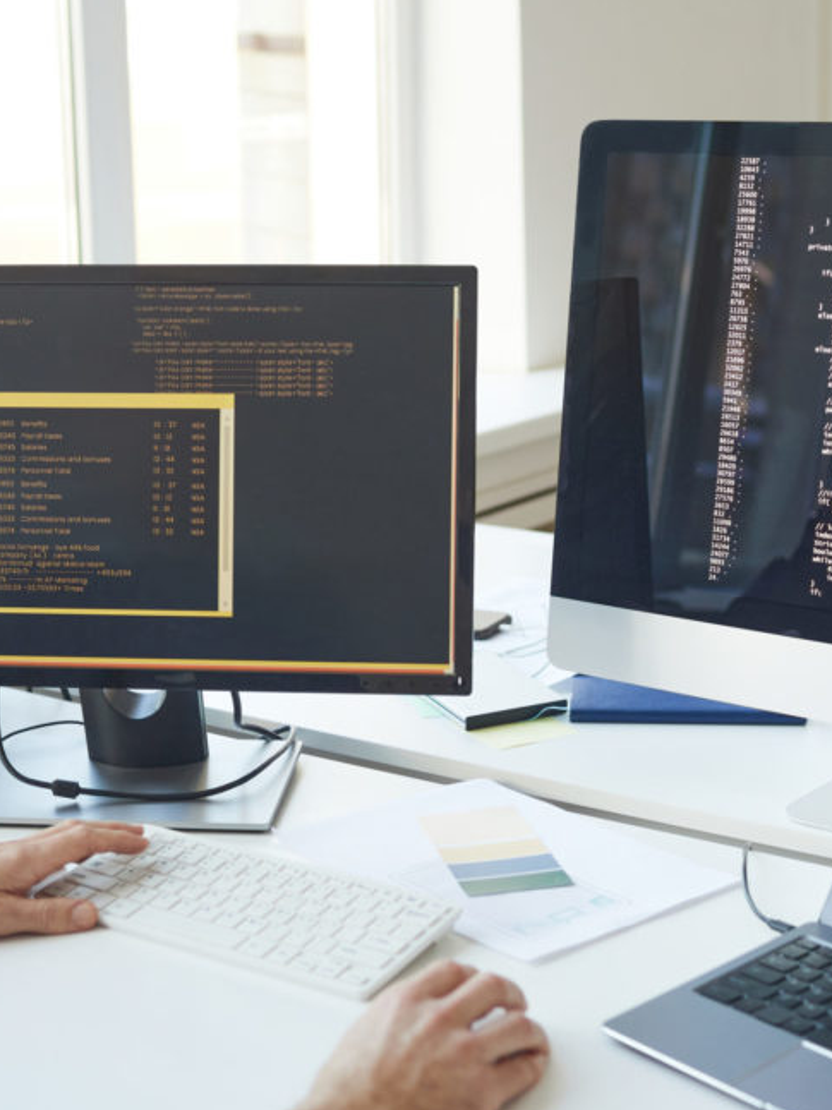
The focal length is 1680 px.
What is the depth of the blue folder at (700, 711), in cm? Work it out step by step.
Opposite edges: (567, 704), (804, 720)
True size ≈ 21.9 cm
Apparent size = √((804 − 567)² + (720 − 704)²) = 238 px
Distance = focal length × true size ÷ apparent size = 1680 × 21.9 ÷ 238 = 154.6 cm
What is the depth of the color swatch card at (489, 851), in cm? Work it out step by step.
Opposite edges: (423, 819), (574, 884)
True size ≈ 12.4 cm
Apparent size = √((574 − 423)² + (884 − 819)²) = 164 px
Distance = focal length × true size ÷ apparent size = 1680 × 12.4 ÷ 164 = 127.0 cm
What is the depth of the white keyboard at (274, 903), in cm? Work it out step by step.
Opposite edges: (67, 868), (412, 964)
True size ≈ 24.6 cm
Apparent size = √((412 − 67)² + (964 − 868)²) = 358 px
Distance = focal length × true size ÷ apparent size = 1680 × 24.6 ÷ 358 = 115.4 cm
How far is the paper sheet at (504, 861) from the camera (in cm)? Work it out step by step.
Opposite edges: (278, 838), (731, 884)
True size ≈ 33.7 cm
Apparent size = √((731 − 278)² + (884 − 838)²) = 455 px
Distance = focal length × true size ÷ apparent size = 1680 × 33.7 ÷ 455 = 124.4 cm
